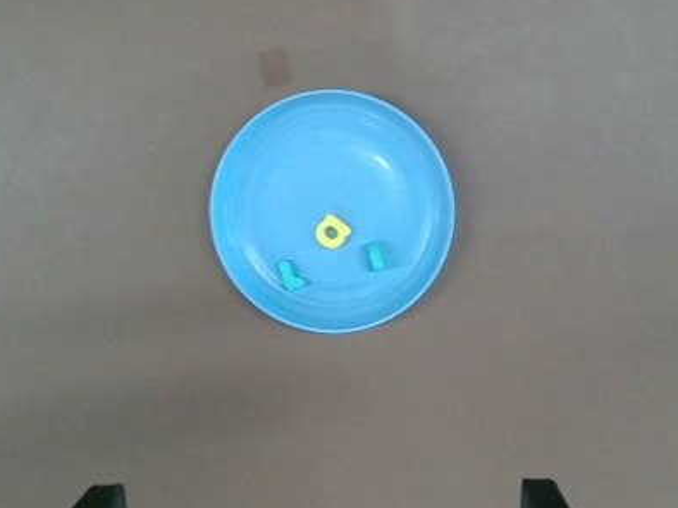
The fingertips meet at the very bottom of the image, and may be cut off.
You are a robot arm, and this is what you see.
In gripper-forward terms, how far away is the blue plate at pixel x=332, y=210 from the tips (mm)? 399 mm
